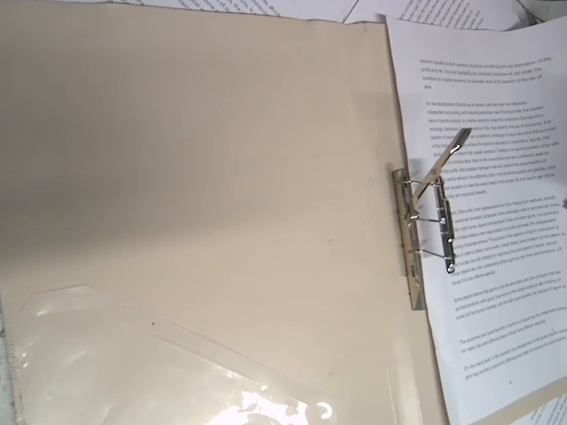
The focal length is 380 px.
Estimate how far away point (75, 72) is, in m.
0.212
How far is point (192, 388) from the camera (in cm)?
22.3
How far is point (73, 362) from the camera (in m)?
0.201
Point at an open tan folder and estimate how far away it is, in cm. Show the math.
Position in the image: (185, 167)
Edge pixels: (0, 299), (400, 244)
Span in pixels = √((400 - 0)² + (299 - 244)²) = 404 px
True span ≈ 26.0 cm
Depth = focal length × true span / span in pixels = 380 × 26.0 / 404 = 24.5 cm
